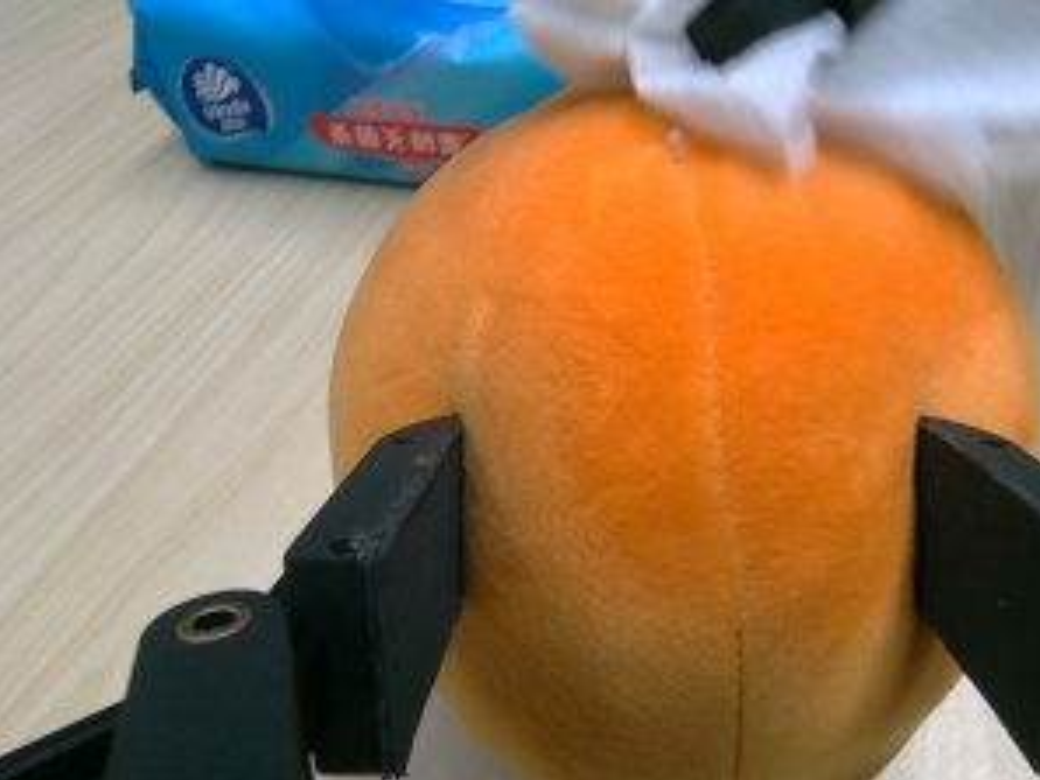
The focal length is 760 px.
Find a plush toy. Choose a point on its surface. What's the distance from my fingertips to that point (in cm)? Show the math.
Where the fingertips would meet: at (684, 470), depth ≈ 11.4 cm
Plush toy: at (688, 288), depth ≈ 8.0 cm
Ahead = object depth - fingertip depth = 8.0 - 11.4 = -3.4 cm
Right of the fingertips ≈ -0.2 cm
Down from the fingertips ≈ -2.1 cm
Distance = √(ahead² + right² + down²) = √((-3.4)² + (-0.2)² + (-2.1)²) = 4.0 cm
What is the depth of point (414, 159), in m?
0.26
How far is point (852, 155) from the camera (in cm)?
9.2
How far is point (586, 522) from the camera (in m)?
0.08
